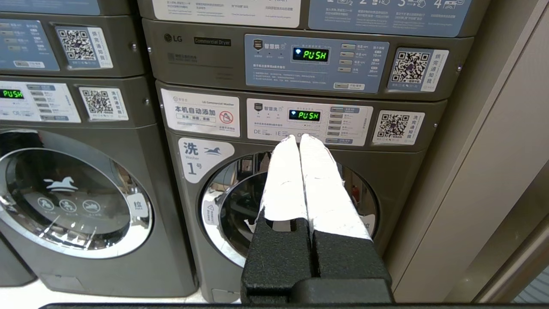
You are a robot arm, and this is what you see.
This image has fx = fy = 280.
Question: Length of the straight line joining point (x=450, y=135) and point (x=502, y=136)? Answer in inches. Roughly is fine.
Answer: 4 in.

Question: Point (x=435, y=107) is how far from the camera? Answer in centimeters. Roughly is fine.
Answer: 63 cm.

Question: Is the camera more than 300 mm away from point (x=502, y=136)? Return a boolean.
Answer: True

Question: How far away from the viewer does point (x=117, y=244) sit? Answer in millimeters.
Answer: 1006 mm.

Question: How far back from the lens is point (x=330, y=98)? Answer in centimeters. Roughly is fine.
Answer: 61 cm.

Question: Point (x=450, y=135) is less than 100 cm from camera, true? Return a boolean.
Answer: True

